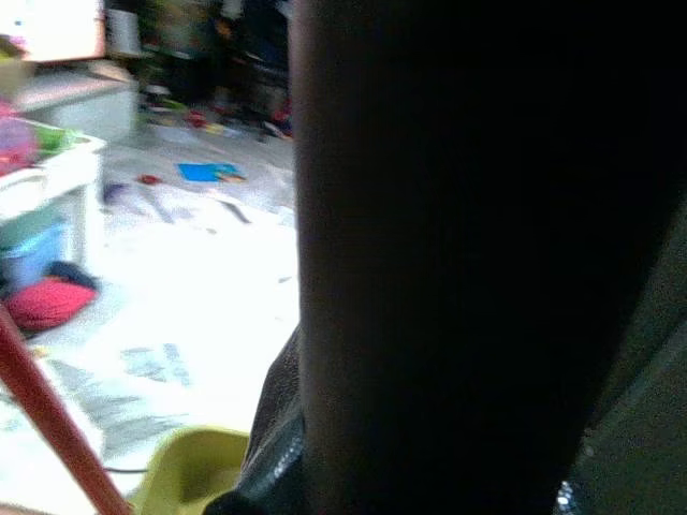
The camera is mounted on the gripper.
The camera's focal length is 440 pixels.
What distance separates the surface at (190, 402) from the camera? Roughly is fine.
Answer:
979 millimetres
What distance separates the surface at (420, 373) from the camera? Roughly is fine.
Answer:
65 millimetres
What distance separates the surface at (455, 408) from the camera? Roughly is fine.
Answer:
66 millimetres
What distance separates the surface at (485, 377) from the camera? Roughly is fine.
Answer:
64 millimetres
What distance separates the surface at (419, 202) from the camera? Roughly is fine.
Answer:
60 millimetres
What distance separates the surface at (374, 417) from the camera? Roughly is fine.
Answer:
70 millimetres
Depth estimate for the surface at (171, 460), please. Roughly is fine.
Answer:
545 millimetres
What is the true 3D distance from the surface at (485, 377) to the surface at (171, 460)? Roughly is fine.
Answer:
588 millimetres
